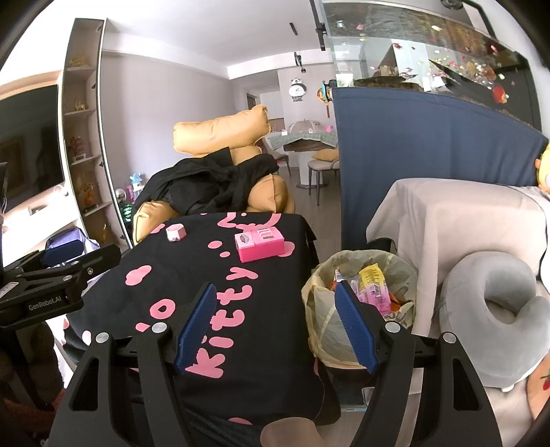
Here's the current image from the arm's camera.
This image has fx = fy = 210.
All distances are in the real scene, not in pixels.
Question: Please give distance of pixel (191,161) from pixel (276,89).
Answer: around 5.17 m

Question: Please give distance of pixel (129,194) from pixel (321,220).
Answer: around 2.12 m

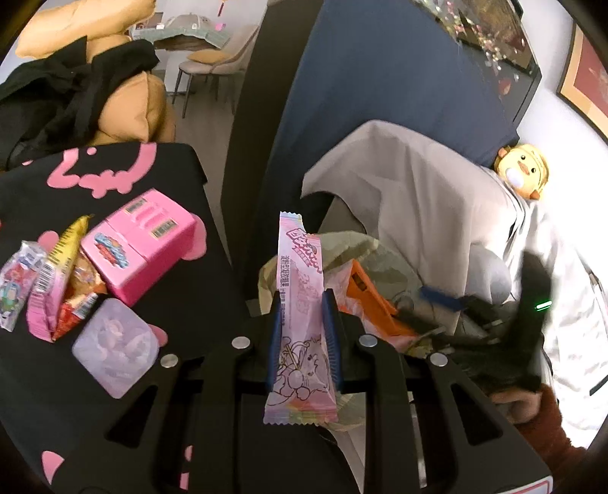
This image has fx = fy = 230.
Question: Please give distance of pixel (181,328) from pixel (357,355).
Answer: around 0.17 m

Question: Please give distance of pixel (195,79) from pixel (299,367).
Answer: around 3.15 m

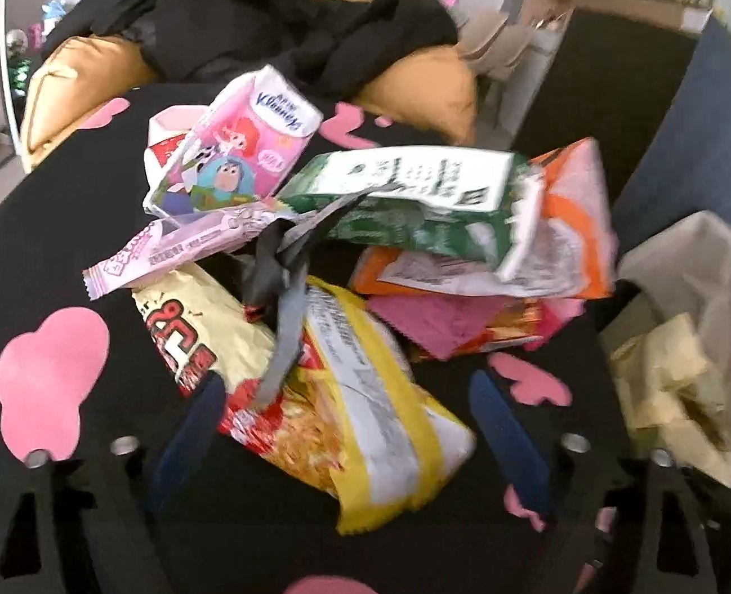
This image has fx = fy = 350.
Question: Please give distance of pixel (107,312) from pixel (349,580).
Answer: around 0.17 m

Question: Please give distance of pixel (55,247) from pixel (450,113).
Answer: around 0.48 m

